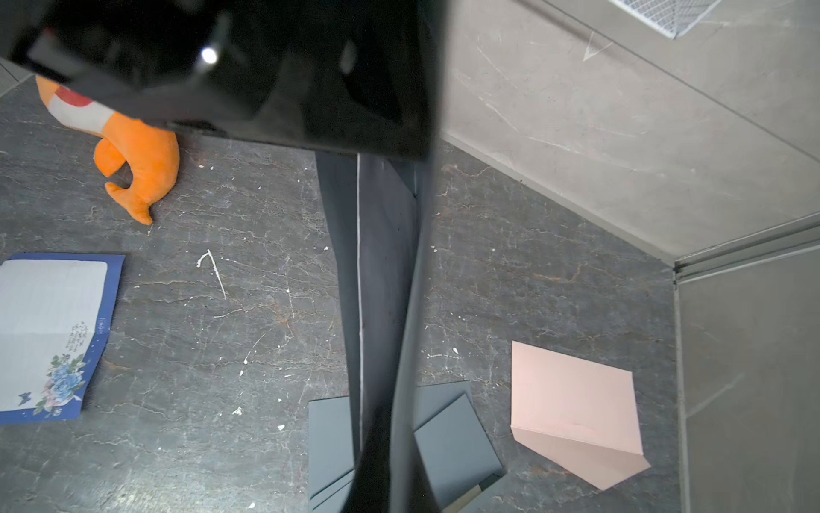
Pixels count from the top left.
To keep the orange plush toy in the shot while discarding one half, left or right, which half goes? -> right
Sweeping your eyes across this photo in one direction, from which side, right or left, should you start so that the orange plush toy is seen before the pink envelope? -> left
Scanning upward from the bottom edge of the image, which of the pink envelope or the orange plush toy do you hit first? -> the pink envelope
If you pull the pink envelope toward the centre of the photo, on which side of it are you, left or right? -> left
